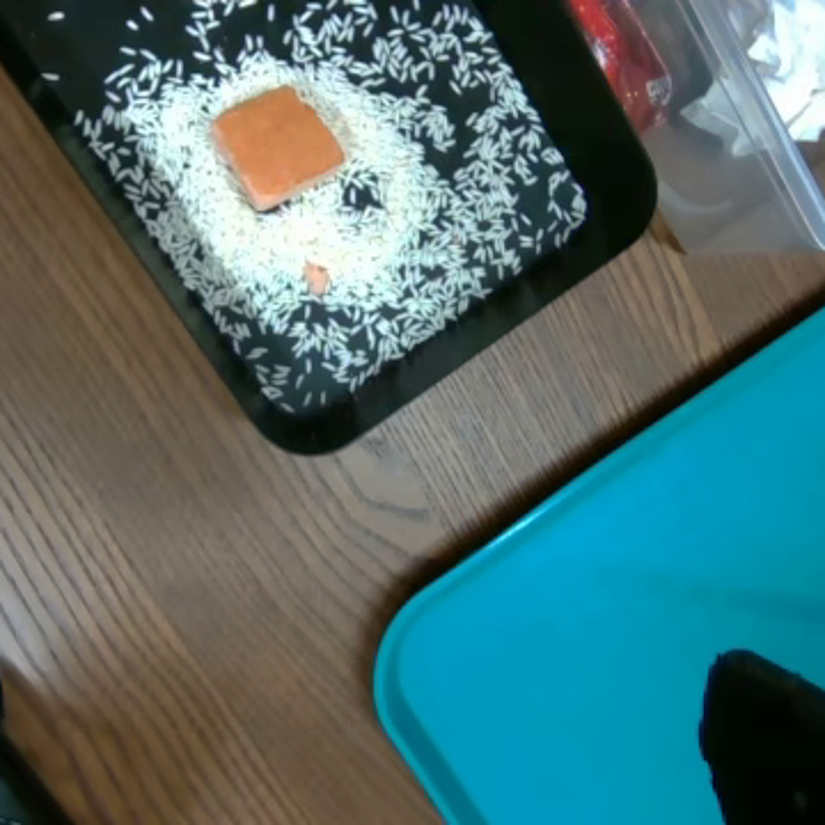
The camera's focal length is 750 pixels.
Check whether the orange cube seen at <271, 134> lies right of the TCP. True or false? false
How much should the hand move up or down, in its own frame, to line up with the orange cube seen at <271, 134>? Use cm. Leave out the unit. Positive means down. -4.4
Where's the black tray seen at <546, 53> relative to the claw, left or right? right
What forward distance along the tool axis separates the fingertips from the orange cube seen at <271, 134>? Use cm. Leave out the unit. 22.8
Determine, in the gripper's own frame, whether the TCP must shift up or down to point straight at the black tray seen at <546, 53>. up
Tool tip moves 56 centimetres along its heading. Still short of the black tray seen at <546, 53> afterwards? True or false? false
